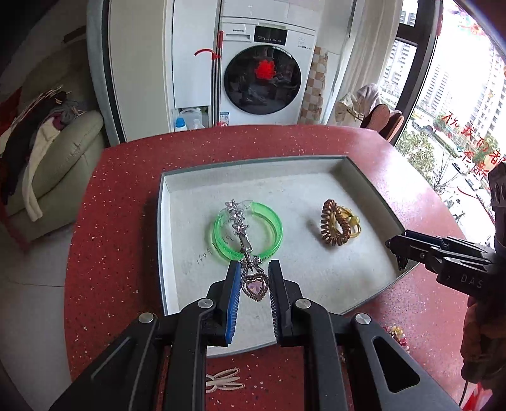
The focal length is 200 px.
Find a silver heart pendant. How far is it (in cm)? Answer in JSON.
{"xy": [255, 284], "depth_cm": 12.6}
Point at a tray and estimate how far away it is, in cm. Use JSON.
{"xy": [338, 277], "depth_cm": 19.5}
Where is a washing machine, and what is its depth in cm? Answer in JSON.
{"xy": [266, 57], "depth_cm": 86.8}
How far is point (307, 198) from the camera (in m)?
0.27
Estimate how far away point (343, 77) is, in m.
0.95
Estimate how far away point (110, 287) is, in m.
0.16
